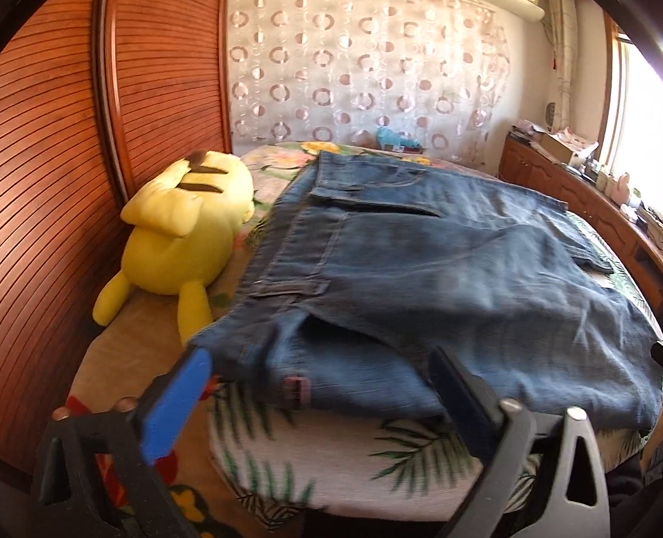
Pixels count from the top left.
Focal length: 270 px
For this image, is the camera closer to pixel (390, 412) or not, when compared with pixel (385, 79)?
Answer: yep
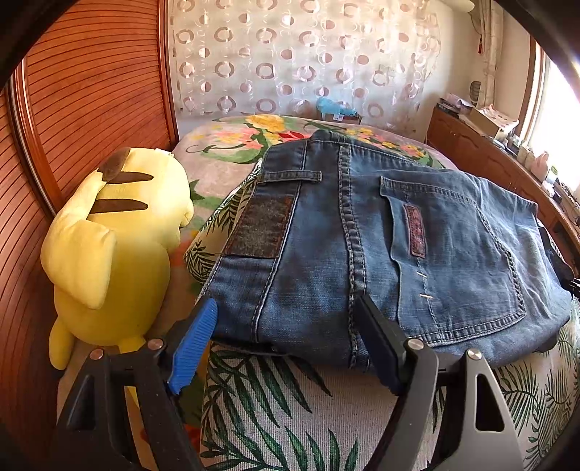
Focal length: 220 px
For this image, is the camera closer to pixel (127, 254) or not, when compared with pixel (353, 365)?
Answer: nope
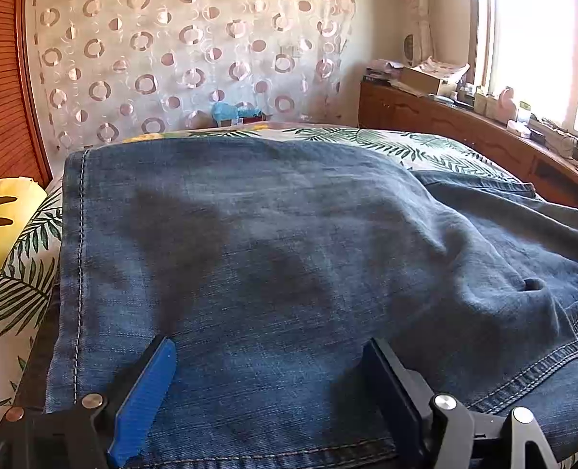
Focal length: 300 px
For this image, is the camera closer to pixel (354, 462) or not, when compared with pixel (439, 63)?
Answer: yep
